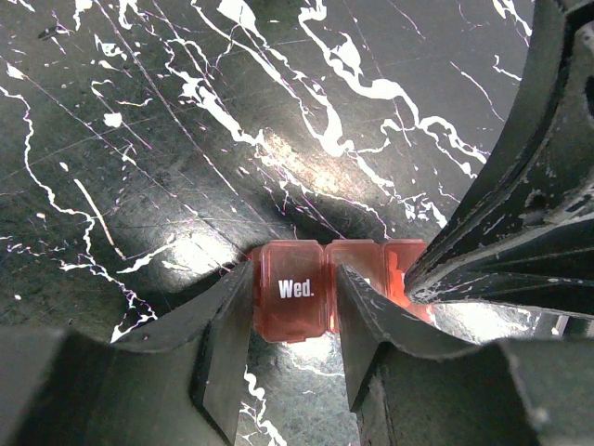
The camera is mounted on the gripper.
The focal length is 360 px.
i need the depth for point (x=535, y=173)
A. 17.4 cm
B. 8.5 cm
B

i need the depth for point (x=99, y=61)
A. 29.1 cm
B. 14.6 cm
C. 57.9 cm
B

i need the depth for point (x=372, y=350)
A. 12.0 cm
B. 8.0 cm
B

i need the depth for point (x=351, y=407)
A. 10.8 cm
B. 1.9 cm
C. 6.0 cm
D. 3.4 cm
A

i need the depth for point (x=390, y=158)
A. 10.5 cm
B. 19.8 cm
B

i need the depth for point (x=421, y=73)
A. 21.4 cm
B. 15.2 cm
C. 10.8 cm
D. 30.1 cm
A

